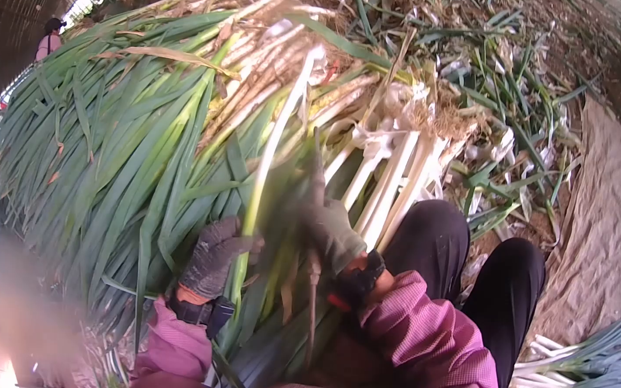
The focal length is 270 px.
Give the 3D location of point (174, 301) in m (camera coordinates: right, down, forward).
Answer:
(-0.190, 0.156, 0.324)

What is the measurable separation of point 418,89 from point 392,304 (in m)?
0.435

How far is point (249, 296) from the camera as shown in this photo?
0.459 meters

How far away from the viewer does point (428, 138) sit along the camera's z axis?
460mm

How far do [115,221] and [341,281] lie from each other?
15.96 inches

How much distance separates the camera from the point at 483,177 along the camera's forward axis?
2.348ft

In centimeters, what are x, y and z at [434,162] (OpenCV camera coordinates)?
(22.5, -5.3, 44.5)

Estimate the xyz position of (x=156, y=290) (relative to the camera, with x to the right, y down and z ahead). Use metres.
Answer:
(-0.277, 0.181, 0.408)

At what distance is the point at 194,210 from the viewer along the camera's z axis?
44.1cm

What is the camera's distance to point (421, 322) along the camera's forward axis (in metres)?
0.285

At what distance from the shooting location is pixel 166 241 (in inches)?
16.07

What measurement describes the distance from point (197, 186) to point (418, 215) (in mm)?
389

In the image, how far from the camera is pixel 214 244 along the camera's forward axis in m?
0.347

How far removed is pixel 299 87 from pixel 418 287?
1.061 feet

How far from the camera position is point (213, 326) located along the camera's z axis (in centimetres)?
36.2

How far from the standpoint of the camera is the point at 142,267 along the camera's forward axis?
38.5cm

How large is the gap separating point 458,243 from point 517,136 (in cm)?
65.3

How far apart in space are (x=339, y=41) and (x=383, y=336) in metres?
0.591
